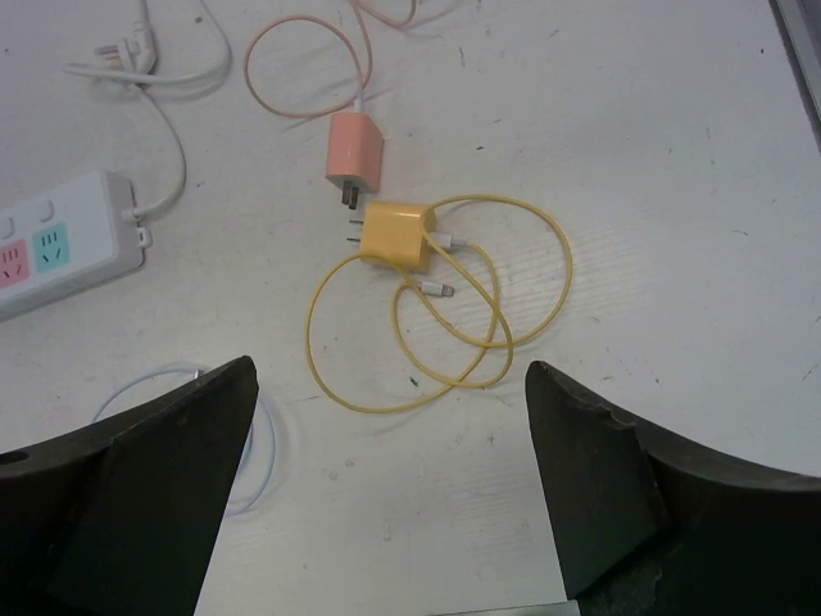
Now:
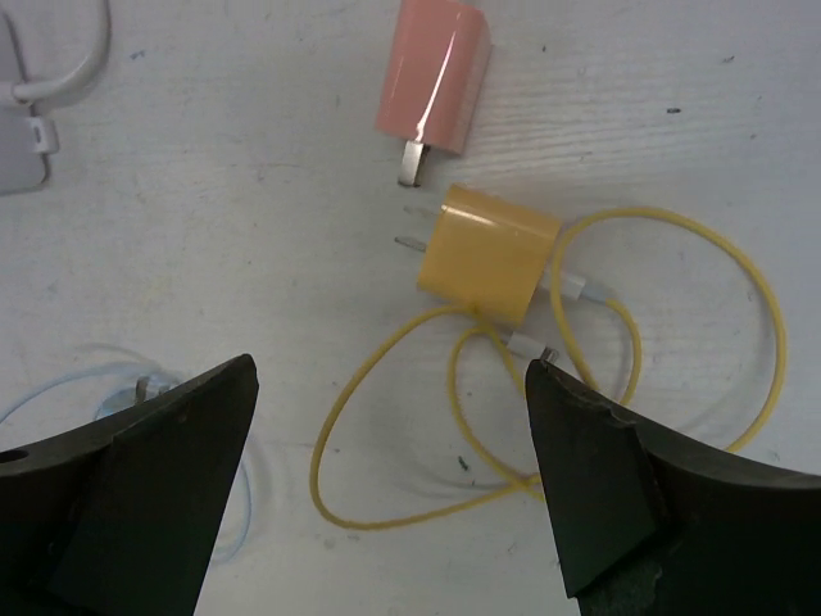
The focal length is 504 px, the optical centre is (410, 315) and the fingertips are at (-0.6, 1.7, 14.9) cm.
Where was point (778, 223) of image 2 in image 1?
[548, 189]
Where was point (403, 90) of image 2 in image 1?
[335, 153]
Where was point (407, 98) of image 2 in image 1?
[337, 155]
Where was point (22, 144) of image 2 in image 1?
[132, 242]
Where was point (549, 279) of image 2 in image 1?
[432, 238]
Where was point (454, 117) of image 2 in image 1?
[366, 165]
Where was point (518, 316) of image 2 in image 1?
[422, 267]
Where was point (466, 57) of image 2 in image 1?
[364, 136]
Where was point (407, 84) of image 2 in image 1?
[336, 149]
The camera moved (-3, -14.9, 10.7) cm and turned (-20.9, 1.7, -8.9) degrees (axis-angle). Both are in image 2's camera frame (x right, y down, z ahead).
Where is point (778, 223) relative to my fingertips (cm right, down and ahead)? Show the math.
Same point in image 1: (548, 189)
Lens distortion: small
With the camera's turn undone = (548, 189) rotated by (20.9, -1.7, 8.9) degrees = (591, -6)
Disparity in y = -6 - 223 = -229 px
Pixels from centre = -6 - 315 = -321 px
Depth = (focal length · move down - pixels from centre · move ahead) / disparity = (504 · (-14.9) - (-321) · 10.7) / (-229) = (-7509.6 - (-3434.7)) / (-229) = -4074.9 / (-229) = 17.8 cm
Right of the camera ≈ 13.2 cm
Down from the camera ≈ -3.3 cm
Offset = (right, down, depth) - fingertips = (13.2, -3.3, 17.8) - (-0.6, 1.7, 14.9) = (13.8, -5.0, 2.9) cm
Between the fingers? no
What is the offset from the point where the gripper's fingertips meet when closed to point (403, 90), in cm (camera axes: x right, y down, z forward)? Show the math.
Same point in image 1: (335, 153)
Lens distortion: small
With the camera's turn undone = (335, 153) rotated by (20.9, -1.7, 8.9) degrees = (349, -104)
Disparity in y = -104 - 90 = -194 px
Pixels from centre = -104 - 315 = -419 px
Depth = (focal length · move down - pixels from centre · move ahead) / disparity = (504 · (-14.9) - (-419) · 10.7) / (-194) = (-7509.6 - (-4483.3)) / (-194) = -3026.3 / (-194) = 15.6 cm
Right of the camera = (x - centre x) · depth / focal length = (403 - 410) · 15.6 / 504 = -0.2 cm
Down from the camera = (y - centre y) · depth / focal length = (90 - 315) · 15.6 / 504 = -7.0 cm
Offset = (right, down, depth) - fingertips = (-0.2, -7.0, 15.6) - (-0.6, 1.7, 14.9) = (0.4, -8.7, 0.7) cm
Between the fingers? no
